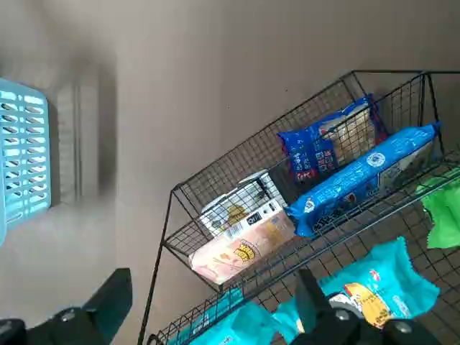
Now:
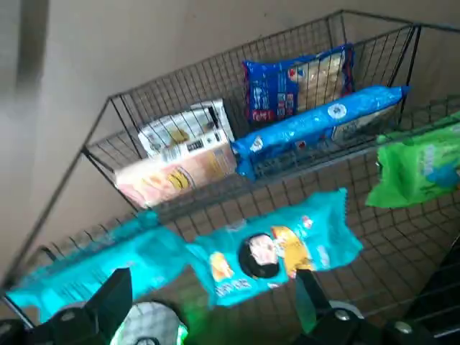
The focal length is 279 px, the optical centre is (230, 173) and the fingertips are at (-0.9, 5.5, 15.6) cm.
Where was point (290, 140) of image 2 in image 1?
[339, 195]
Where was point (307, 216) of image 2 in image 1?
[374, 269]
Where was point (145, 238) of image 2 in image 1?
[236, 314]
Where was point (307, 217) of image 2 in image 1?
[375, 270]
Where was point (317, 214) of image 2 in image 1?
[383, 266]
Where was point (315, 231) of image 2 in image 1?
[386, 282]
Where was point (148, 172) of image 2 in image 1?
[217, 250]
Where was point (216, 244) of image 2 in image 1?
[298, 310]
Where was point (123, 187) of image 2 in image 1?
[198, 269]
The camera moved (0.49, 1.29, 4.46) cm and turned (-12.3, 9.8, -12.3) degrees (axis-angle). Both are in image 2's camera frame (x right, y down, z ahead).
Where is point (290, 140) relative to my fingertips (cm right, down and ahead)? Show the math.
Same point in image 1: (339, 195)
Lens distortion: small, but the parallax is too slight for a reliable depth
Estimated depth ≈ 34.5 cm
Right of the camera = (x - centre x) · depth / focal length = (290 - 230) · 34.5 / 279 = 7.4 cm
Down from the camera = (y - centre y) · depth / focal length = (140 - 173) · 34.5 / 279 = -4.1 cm
Offset = (right, down, depth) - fingertips = (7.4, -4.1, 34.5) - (-0.9, 5.5, 15.6) = (8.3, -9.6, 18.9) cm
Would closing now pinch that exact spot? no
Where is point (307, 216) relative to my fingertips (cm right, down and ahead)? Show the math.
Same point in image 1: (374, 269)
Lens distortion: small
Corrected for the turn = (374, 269) rotated by (12.3, -9.8, 12.3) degrees = (298, 222)
Shift in x = 298 - 307 = -9 px, too small to triangulate
Estimated depth ≈ 18.9 cm
Right of the camera = (x - centre x) · depth / focal length = (307 - 230) · 18.9 / 279 = 5.2 cm
Down from the camera = (y - centre y) · depth / focal length = (216 - 173) · 18.9 / 279 = 2.9 cm
Offset = (right, down, depth) - fingertips = (5.2, 2.9, 18.9) - (-0.9, 5.5, 15.6) = (6.1, -2.6, 3.3) cm
Would closing now pinch that exact spot? no
